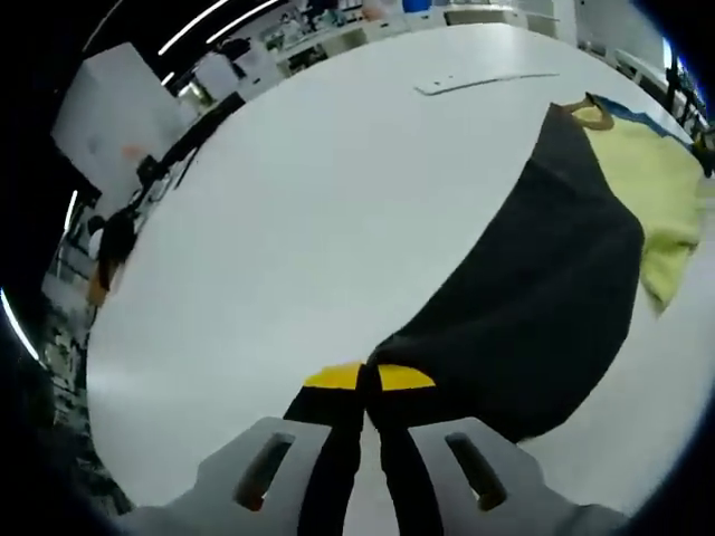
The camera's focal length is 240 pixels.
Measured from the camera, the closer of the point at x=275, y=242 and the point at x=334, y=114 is the point at x=275, y=242.
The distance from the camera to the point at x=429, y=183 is nineteen centimetres.
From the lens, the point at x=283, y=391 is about fifteen centimetres away.
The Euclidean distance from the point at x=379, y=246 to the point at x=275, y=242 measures ten centimetres.
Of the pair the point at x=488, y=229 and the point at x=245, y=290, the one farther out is the point at x=245, y=290.
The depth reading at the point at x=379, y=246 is eighteen centimetres.
